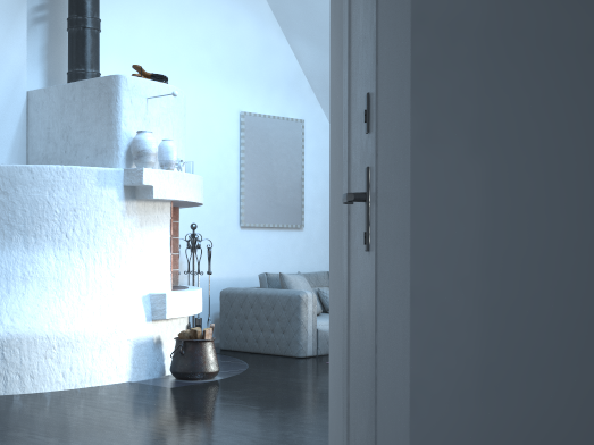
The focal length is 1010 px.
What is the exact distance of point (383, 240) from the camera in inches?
91.1

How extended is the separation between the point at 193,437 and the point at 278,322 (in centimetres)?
409

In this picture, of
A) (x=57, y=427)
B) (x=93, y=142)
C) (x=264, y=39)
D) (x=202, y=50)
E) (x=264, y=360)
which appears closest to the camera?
(x=57, y=427)

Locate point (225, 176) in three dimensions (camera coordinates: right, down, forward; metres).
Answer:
(-0.73, -0.47, 10.25)

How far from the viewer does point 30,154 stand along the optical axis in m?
8.25

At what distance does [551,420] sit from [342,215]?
75.2 inches

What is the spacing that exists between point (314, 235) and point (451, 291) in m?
9.44

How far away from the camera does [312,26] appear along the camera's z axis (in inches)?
420

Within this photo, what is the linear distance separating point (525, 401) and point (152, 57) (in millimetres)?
8251

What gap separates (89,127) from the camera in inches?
304

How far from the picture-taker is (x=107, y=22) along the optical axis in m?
9.17

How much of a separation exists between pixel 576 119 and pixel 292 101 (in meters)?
9.44

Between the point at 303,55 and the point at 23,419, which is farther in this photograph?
the point at 303,55

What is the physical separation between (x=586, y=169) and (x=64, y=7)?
7790 millimetres

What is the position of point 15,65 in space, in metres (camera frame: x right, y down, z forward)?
(-2.33, -1.30, 8.21)

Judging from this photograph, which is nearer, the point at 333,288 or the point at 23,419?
the point at 333,288

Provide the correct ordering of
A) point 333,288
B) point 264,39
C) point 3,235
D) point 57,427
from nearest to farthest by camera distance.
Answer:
point 333,288 → point 57,427 → point 3,235 → point 264,39

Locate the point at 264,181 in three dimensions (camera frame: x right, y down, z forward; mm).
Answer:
(-351, -435, 10633)

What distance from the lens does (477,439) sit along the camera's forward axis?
70.2 inches

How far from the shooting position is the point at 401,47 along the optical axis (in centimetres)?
202

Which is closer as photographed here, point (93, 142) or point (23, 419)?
point (23, 419)

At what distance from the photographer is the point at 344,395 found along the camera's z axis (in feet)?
10.8

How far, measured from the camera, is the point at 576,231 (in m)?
1.67
